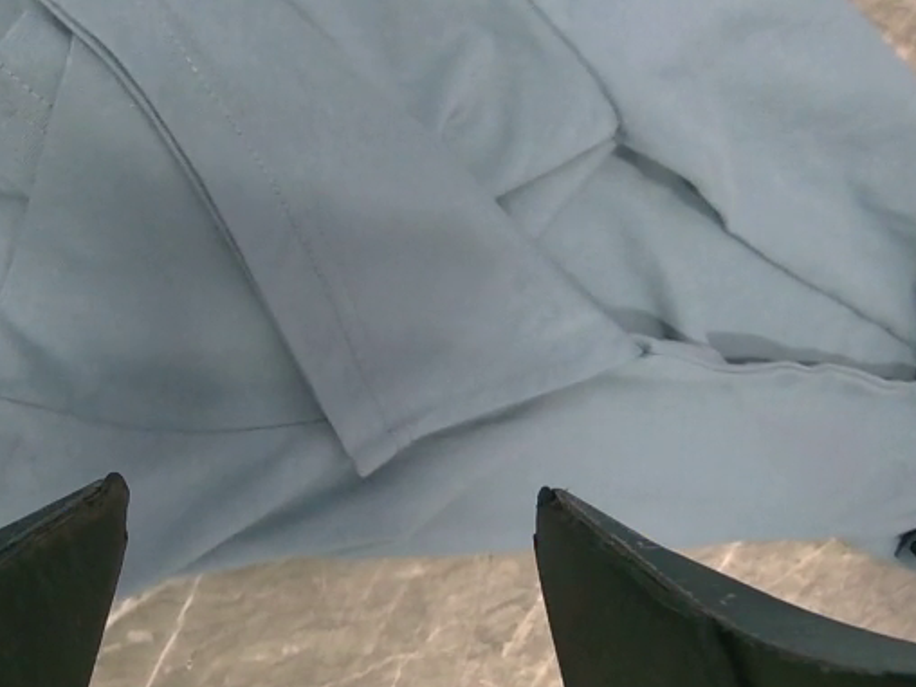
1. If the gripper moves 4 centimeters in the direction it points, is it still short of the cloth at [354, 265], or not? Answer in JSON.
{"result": true}
